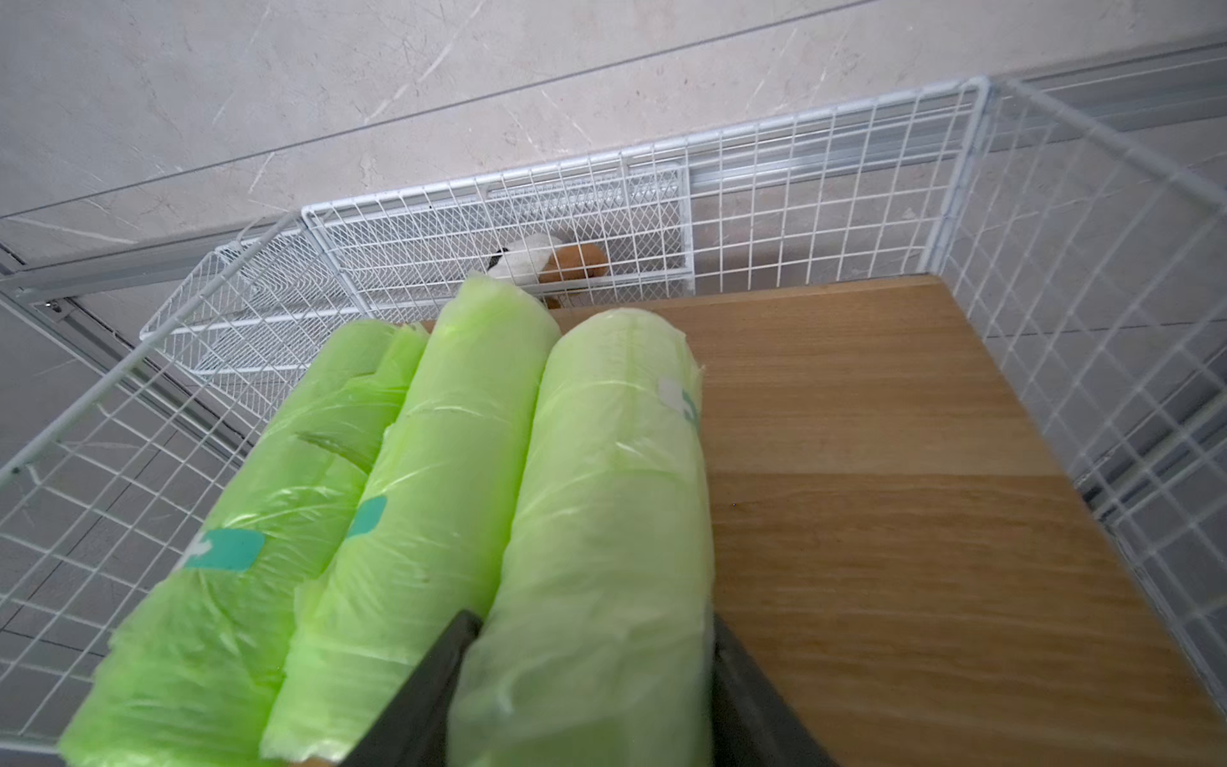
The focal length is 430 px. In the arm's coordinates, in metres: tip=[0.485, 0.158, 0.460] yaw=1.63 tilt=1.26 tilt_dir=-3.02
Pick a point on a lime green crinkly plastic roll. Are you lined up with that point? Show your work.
Lime green crinkly plastic roll: pixel (176, 707)
Where the gripper would land if lowered vertically: (616, 670)
Error right in the image ≈ -0.091 m
Error up in the image ≈ -0.013 m
Image right, in the arm's axes = (cos(yaw), sin(yaw)) = (cos(1.63), sin(1.63)) = (-0.059, 0.998)
Image up, in the arm's axes = (-sin(yaw), cos(yaw)) = (-0.998, -0.059)
Move = error right * image right + error up * image up = -0.091 * (-0.059, 0.998) + (-0.013) * (-0.998, -0.059) = (0.018, -0.090) m
Target = tip + move = (0.485, 0.158) + (0.018, -0.090) = (0.503, 0.068) m
Distance to move = sqrt(0.018^2 + (-0.090)^2) = 0.092 m
Lined up (within 0.02 m)? 0.092 >= 0.02, so no
